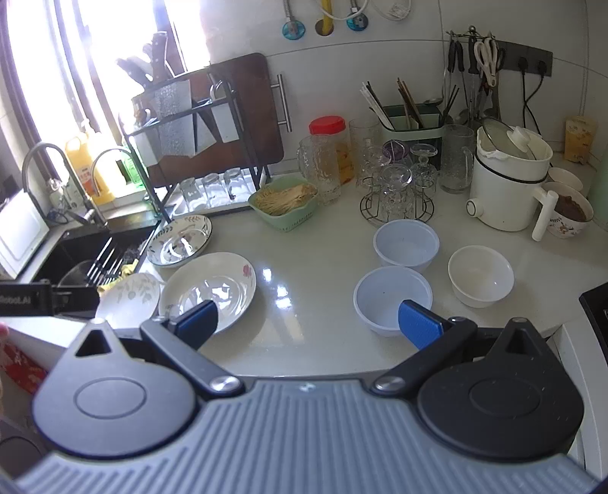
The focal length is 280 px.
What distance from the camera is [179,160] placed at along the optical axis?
0.691 m

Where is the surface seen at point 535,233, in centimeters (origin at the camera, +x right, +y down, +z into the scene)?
(45.7, -0.1, 42.4)

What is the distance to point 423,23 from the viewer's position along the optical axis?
512 mm

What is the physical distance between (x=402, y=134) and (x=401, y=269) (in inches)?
13.83

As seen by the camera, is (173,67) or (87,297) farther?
(87,297)

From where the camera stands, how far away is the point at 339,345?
39.2 cm

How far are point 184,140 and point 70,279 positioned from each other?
85.1 cm

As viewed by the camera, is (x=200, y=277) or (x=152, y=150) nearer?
(x=200, y=277)

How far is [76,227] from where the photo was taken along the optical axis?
2.940 ft

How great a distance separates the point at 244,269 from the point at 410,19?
0.704 meters

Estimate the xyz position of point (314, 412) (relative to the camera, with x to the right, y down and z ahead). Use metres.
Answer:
(0.001, 0.035, 0.046)

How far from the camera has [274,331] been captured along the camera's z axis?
0.429m

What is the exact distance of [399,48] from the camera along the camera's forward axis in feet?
1.850

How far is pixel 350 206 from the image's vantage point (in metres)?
0.648

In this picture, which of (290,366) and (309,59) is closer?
(290,366)

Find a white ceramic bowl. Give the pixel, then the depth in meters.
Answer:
(481,275), 0.420 meters

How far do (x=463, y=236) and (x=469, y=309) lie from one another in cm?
17.7

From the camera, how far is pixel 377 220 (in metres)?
0.586
